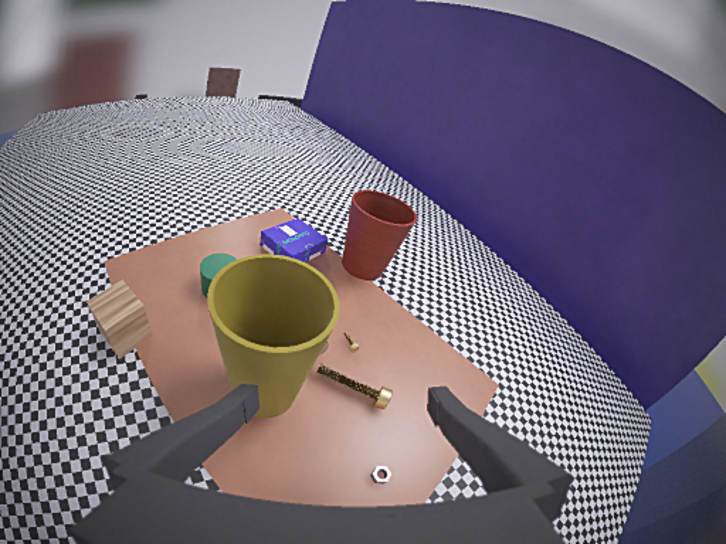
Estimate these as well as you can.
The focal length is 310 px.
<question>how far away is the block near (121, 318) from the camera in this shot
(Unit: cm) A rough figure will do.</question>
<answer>About 18 cm</answer>
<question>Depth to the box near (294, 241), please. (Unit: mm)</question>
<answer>About 355 mm</answer>
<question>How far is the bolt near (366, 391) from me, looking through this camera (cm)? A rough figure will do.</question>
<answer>About 24 cm</answer>
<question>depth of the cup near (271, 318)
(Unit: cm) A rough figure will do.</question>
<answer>About 21 cm</answer>
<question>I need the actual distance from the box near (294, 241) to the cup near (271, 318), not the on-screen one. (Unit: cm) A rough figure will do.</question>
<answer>About 16 cm</answer>
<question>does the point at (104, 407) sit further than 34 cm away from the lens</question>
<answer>No</answer>
